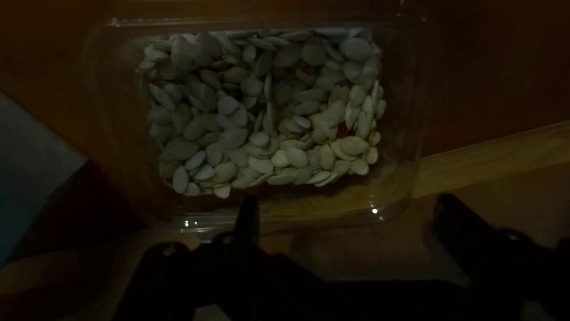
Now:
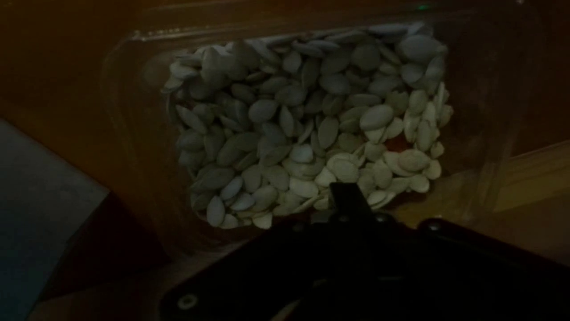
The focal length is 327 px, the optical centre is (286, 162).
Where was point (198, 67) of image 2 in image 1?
[169, 52]
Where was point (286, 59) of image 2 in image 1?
[245, 51]
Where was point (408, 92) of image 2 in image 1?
[348, 87]
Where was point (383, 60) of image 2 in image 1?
[328, 58]
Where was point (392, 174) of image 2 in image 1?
[336, 157]
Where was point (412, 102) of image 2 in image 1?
[352, 95]
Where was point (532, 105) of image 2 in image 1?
[463, 106]
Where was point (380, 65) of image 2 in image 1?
[326, 62]
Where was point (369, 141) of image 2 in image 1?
[315, 127]
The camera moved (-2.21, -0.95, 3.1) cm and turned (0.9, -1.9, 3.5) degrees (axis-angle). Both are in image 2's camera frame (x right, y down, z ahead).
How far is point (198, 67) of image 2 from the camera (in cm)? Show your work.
Match in image 1: (169, 52)
Lens distortion: small
Without the rotation = (169, 52) rotated by (-0.9, 1.9, -3.5) degrees = (175, 66)
Parallax in x = 175 - 198 = -23 px
Pixels from centre = 175 - 286 = -111 px
Depth = (focal length * move right - pixels from centre * move ahead) / parallax = (327 * (-2.21) - (-111) * 3.1) / (-23) = (-722.67 - (-344.1)) / (-23) = -378.57 / (-23) = 16.5 cm
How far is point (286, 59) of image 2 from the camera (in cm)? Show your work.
Match in image 1: (245, 51)
Lens distortion: small
Without the rotation = (245, 51) rotated by (-0.9, 1.9, -3.5) degrees = (250, 59)
Parallax in x = 250 - 286 = -36 px
Pixels from centre = 250 - 286 = -36 px
Depth = (focal length * move right - pixels from centre * move ahead) / parallax = (327 * (-2.21) - (-36) * 3.1) / (-36) = (-722.67 - (-111.6)) / (-36) = -611.07 / (-36) = 17.0 cm
